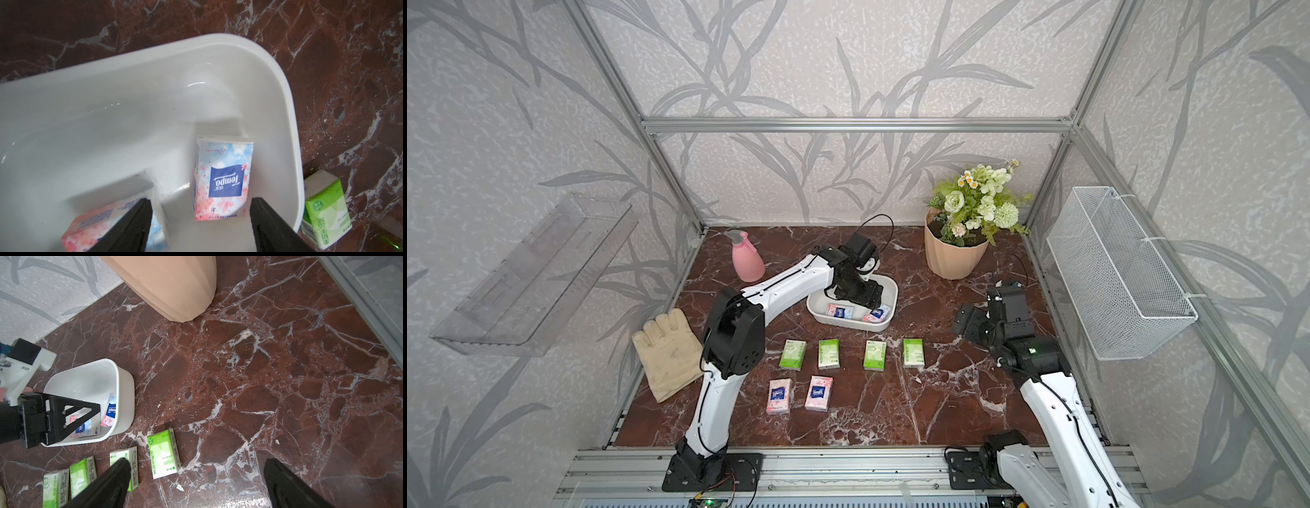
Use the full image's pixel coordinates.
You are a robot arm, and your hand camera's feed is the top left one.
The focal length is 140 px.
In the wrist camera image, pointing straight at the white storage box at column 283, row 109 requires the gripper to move up.
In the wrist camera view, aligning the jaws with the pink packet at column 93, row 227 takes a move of 8.7 cm to the left and 3.3 cm down.
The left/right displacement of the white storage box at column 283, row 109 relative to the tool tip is 5.6 cm to the right.
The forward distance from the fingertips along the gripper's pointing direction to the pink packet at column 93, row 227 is 0.5 cm.
